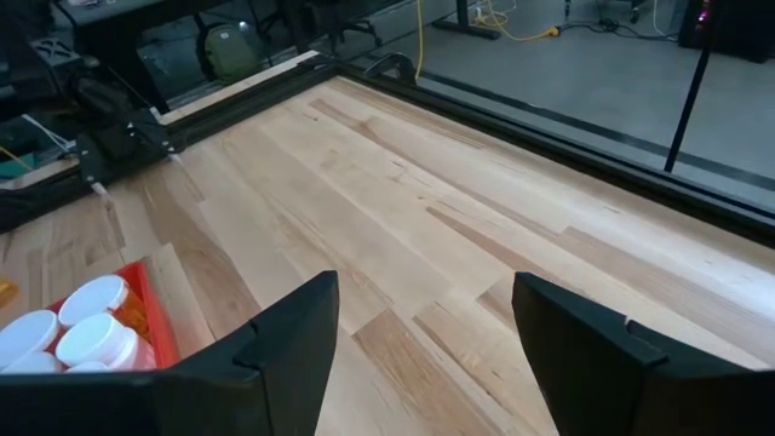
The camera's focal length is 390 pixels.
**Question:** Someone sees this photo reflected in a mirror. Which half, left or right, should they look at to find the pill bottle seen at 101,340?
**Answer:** Right.

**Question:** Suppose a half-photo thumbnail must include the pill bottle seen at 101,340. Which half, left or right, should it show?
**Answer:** Left.

